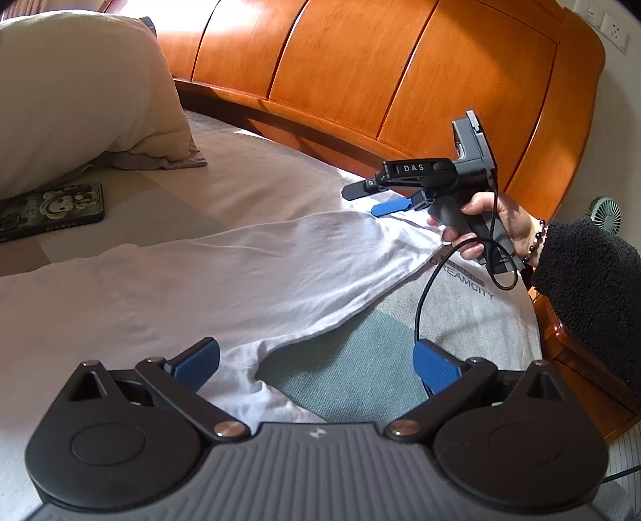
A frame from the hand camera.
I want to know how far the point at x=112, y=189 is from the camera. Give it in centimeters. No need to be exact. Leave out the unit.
30
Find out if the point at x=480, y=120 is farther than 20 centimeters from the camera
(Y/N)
Y
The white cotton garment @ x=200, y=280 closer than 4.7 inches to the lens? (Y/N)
N
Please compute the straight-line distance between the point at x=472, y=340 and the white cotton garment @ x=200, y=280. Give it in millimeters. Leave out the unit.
272
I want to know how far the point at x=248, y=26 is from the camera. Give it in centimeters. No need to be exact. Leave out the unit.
51
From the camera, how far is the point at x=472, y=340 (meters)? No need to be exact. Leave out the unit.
0.28
